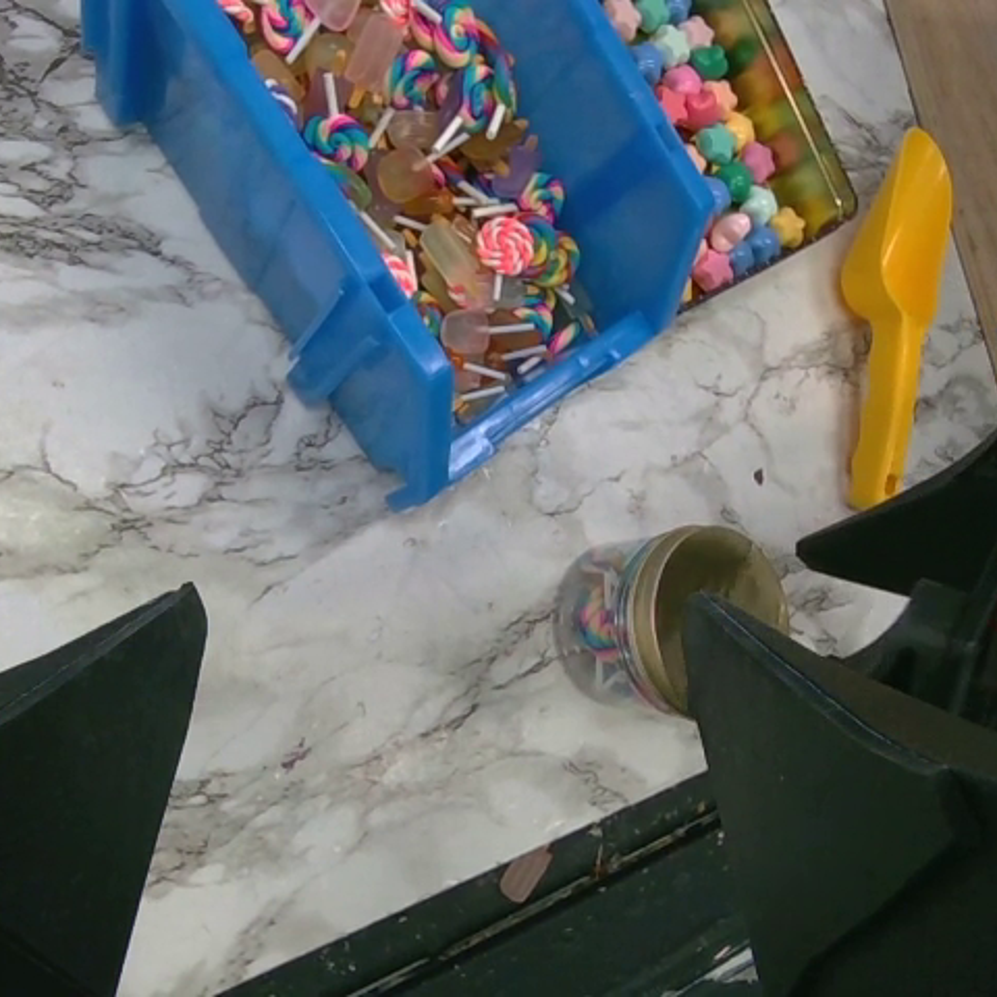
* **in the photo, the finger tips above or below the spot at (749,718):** above
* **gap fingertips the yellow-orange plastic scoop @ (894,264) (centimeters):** 43.8
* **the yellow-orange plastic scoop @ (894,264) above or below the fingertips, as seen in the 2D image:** above
